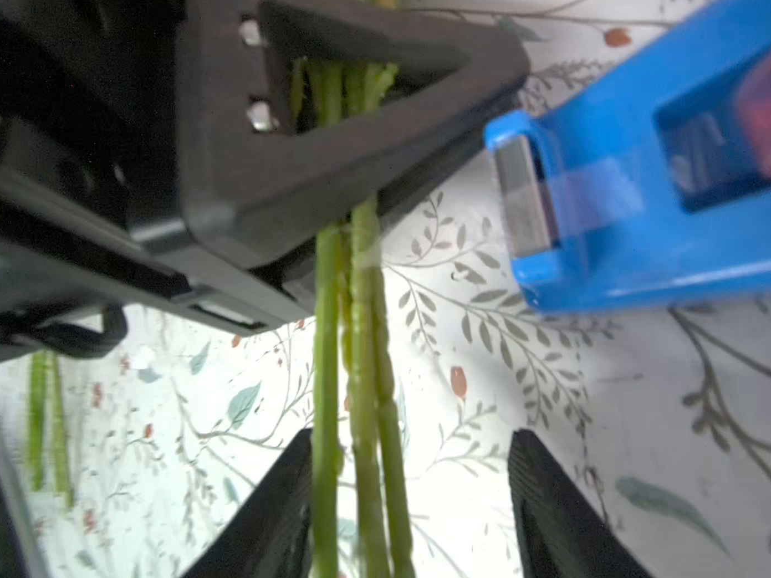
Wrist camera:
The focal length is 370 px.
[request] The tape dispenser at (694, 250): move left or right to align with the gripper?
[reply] Left.
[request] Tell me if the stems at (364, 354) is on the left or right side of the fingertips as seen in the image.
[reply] Left.
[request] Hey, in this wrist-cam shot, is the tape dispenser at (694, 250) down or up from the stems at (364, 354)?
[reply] Up.
